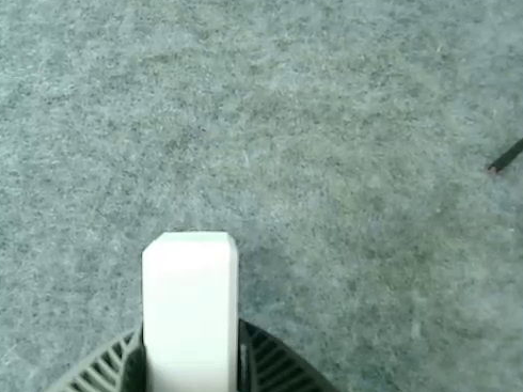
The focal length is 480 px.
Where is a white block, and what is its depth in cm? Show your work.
Location: (189, 267)
Edge pixels: (145, 348), (236, 348)
Size in the image = 236 - 145 = 91 px
True size: about 2.2 cm
Depth = focal length * true size / size in the image = 480 * 2.2 / 91 = 11.6 cm
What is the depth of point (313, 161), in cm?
19.1
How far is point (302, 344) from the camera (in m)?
0.167
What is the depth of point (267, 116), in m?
0.198
